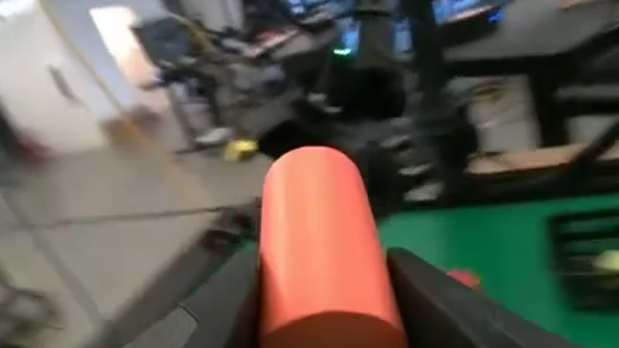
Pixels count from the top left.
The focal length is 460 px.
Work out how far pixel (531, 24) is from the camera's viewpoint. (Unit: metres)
1.03m
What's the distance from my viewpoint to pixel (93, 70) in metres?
4.62m
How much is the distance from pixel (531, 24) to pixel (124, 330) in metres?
2.17m
